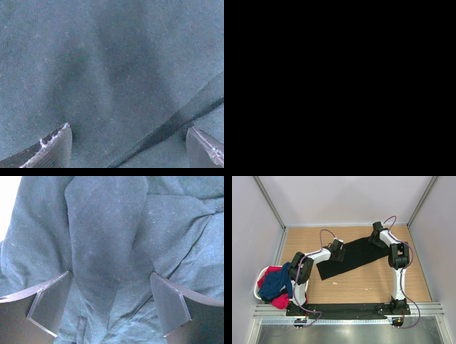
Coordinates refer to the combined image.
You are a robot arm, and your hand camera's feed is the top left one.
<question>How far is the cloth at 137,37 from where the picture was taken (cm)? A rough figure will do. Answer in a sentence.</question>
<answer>In this image, the depth of the cloth at 137,37 is roughly 13 centimeters.</answer>
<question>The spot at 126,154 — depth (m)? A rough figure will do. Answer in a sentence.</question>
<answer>The z-distance from the camera to the spot at 126,154 is 0.16 meters.</answer>
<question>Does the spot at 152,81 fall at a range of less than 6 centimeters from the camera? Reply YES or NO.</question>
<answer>NO.</answer>
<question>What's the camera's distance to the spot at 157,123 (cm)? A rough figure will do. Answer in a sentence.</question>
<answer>Along the camera's viewing axis, the spot at 157,123 is 15 centimeters out.</answer>
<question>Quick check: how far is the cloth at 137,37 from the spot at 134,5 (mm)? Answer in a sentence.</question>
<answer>The 3D distance between the cloth at 137,37 and the spot at 134,5 comes to 15 millimeters.</answer>
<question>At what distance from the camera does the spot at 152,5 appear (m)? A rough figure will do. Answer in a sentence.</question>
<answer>The spot at 152,5 lies at roughly 0.13 meters from the camera.</answer>
